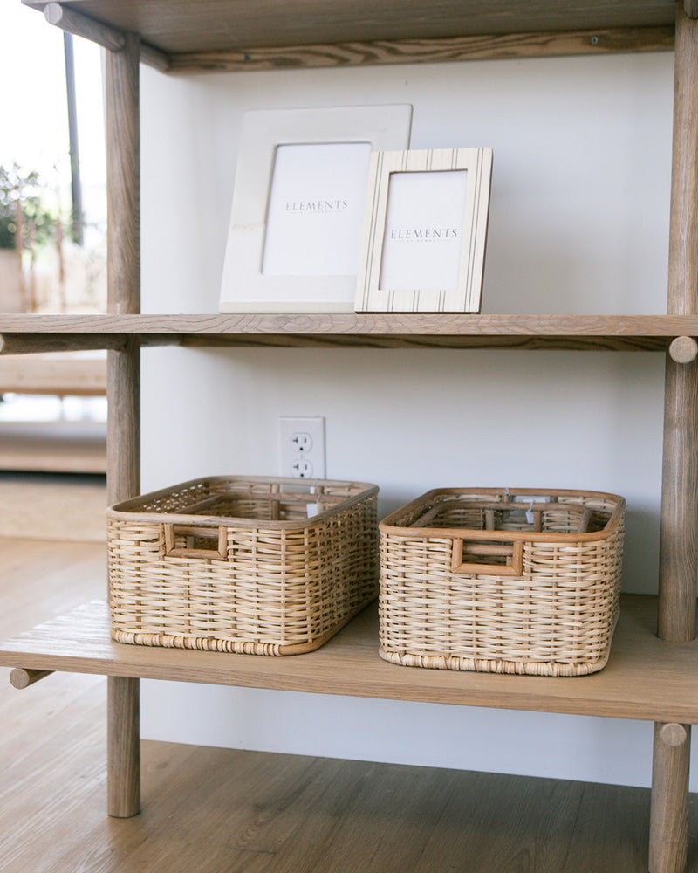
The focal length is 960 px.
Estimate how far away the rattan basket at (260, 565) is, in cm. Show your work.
Opposite edges: (108, 565), (379, 565)
True size: about 30.7 cm
Apparent size = 379 - 108 = 271 px
Distance = focal length * true size / apparent size = 960 * 30.7 / 271 = 108.8 cm
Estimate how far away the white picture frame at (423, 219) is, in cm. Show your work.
Opposite edges: (424, 149), (424, 313)
True size: about 18.8 cm
Apparent size = 313 - 149 = 164 px
Distance = focal length * true size / apparent size = 960 * 18.8 / 164 = 110.0 cm
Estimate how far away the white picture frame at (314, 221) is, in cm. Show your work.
Opposite edges: (314, 108), (314, 313)
True size: about 26.3 cm
Apparent size = 313 - 108 = 205 px
Distance = focal length * true size / apparent size = 960 * 26.3 / 205 = 123.2 cm
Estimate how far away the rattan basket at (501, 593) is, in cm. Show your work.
Opposite edges: (379, 581), (621, 581)
True size: about 25.5 cm
Apparent size = 621 - 379 = 242 px
Distance = focal length * true size / apparent size = 960 * 25.5 / 242 = 101.2 cm
